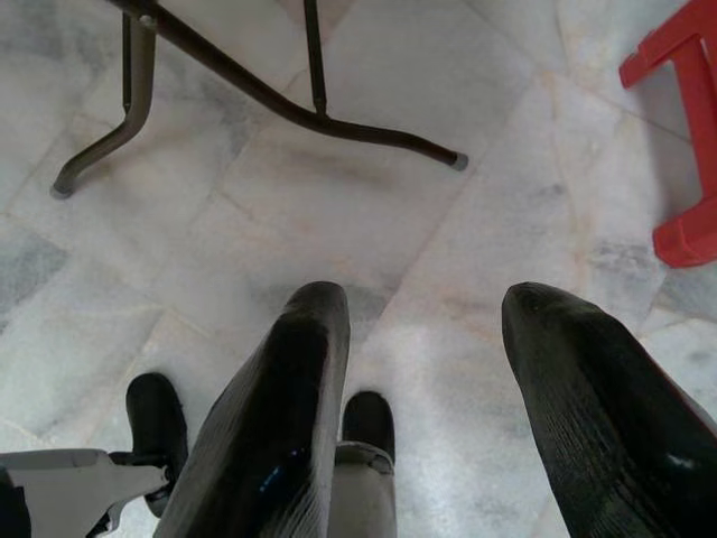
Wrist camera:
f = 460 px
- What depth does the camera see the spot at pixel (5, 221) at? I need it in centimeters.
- 71 cm
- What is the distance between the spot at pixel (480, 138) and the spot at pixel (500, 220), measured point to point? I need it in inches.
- 5 in
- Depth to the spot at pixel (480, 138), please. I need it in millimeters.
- 709 mm
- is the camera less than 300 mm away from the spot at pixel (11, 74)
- No
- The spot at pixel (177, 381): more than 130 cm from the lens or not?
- No
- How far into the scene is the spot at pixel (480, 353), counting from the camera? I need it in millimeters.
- 645 mm
